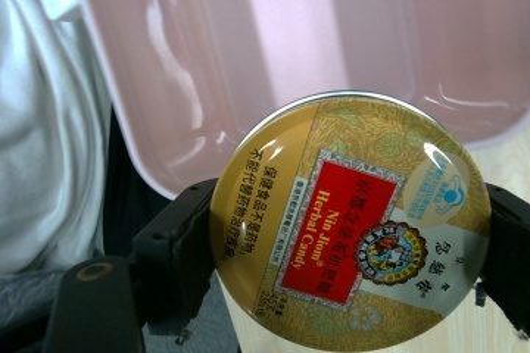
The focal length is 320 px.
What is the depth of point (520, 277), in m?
0.067
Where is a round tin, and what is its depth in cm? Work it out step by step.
Position in the image: (349, 215)
Edges: (211, 221), (488, 221)
Apparent size = 488 - 211 = 277 px
Actual size ≈ 6.2 cm
Distance = focal length * actual size / apparent size = 320 * 6.2 / 277 = 7.2 cm
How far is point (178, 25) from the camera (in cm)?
22.9
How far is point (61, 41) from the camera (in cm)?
25.0
